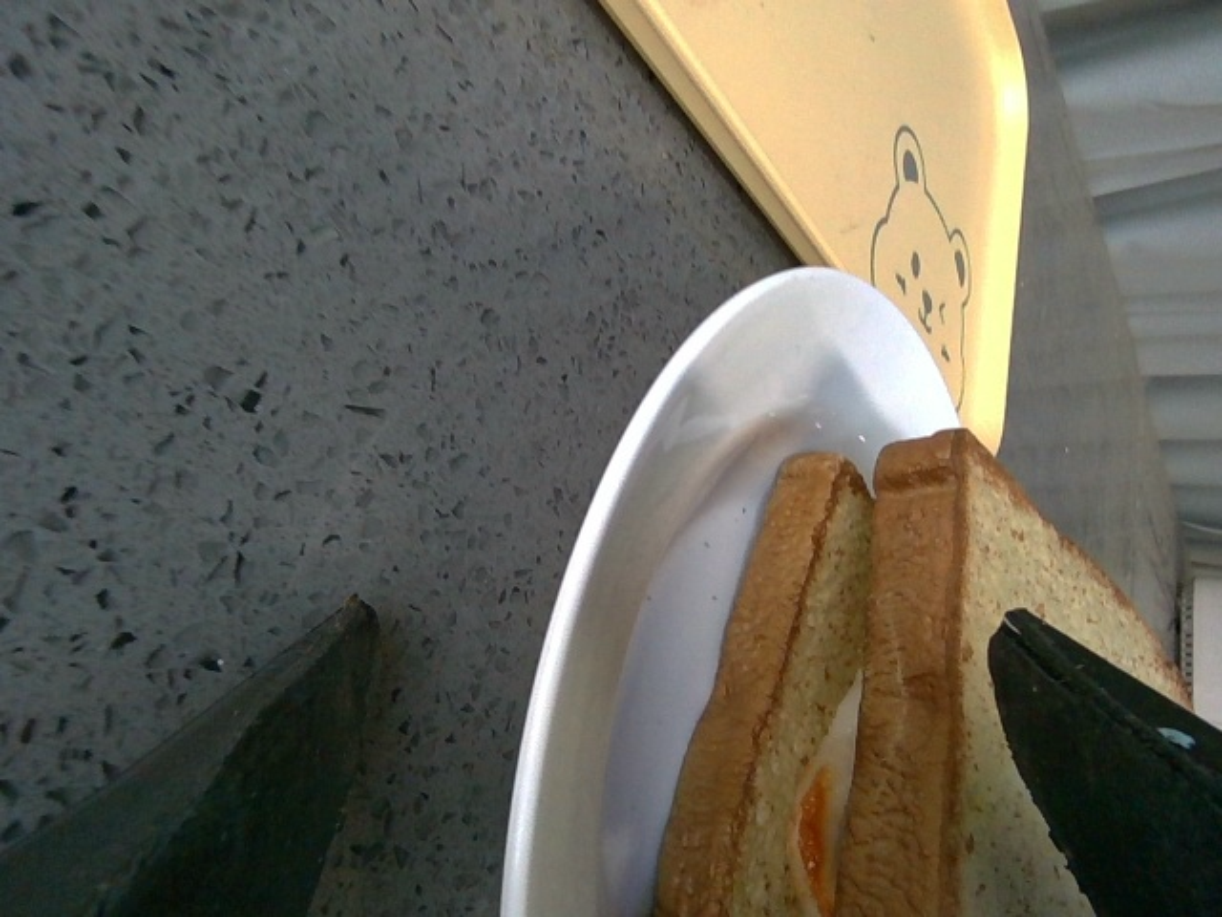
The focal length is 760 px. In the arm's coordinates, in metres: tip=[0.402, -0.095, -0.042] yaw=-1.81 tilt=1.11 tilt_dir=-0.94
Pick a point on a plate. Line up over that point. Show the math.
Plate: at (808, 362)
Spot straight below the gripper: (611, 628)
Offset right in the image ≈ 0.051 m
Offset up in the image ≈ 0.054 m
Image right, in the arm's axes = (cos(yaw), sin(yaw)) = (cos(-1.81), sin(-1.81)) = (-0.237, -0.972)
Image up, in the arm's axes = (-sin(yaw), cos(yaw)) = (0.972, -0.237)
Move = offset right × image right + offset up × image up = 0.051 × (-0.237, -0.972) + 0.054 × (0.972, -0.237) = (0.040, -0.062) m
New position = tip + move = (0.402, -0.095) + (0.040, -0.062) = (0.442, -0.157) m
Distance to move = √(0.040² + (-0.062)²) = 0.074 m
Already lined up (within 0.02 m)? 0.074 ≥ 0.02, so no
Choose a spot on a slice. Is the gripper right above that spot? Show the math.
Slice: at (795, 631)
Spot straight below the gripper: (611, 628)
Offset right in the image ≈ 0.064 m
Offset up in the image ≈ 0.001 m
Image right, in the arm's axes = (cos(yaw), sin(yaw)) = (cos(-1.81), sin(-1.81)) = (-0.237, -0.972)
Image up, in the arm's axes = (-sin(yaw), cos(yaw)) = (0.972, -0.237)
Move = offset right × image right + offset up × image up = 0.064 × (-0.237, -0.972) + 0.001 × (0.972, -0.237) = (-0.014, -0.062) m
New position = tip + move = (0.402, -0.095) + (-0.014, -0.062) = (0.388, -0.157) m
Distance to move = √((-0.014)² + (-0.062)²) = 0.064 m
Lined up (within 0.02 m)? 0.064 ≥ 0.02, so no
